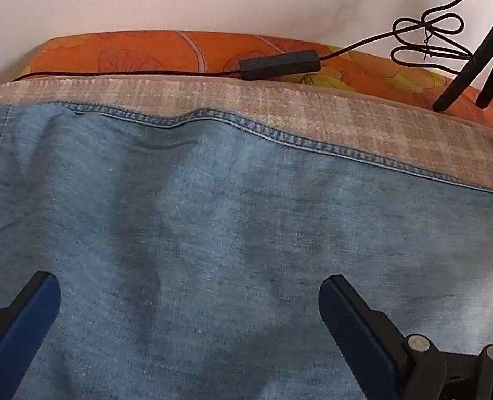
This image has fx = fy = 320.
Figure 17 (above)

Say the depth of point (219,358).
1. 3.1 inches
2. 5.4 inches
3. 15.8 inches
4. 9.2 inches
2
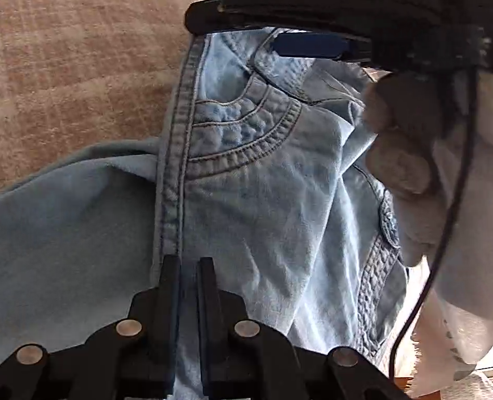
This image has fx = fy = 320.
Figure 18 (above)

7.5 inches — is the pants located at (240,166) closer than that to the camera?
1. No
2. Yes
2
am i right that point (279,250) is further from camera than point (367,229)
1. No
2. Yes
1
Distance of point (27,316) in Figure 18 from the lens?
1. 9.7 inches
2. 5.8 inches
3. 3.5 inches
3
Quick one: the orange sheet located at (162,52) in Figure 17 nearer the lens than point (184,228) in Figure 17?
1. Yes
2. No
2
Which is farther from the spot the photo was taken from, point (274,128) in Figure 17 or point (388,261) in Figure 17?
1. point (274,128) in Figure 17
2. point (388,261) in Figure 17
1
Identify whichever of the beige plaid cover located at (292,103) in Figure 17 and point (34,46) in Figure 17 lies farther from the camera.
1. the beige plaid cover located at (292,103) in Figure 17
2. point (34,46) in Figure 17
2
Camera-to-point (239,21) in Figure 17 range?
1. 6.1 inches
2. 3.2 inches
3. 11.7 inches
3
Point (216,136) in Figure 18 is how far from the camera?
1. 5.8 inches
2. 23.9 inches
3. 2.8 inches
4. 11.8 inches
1
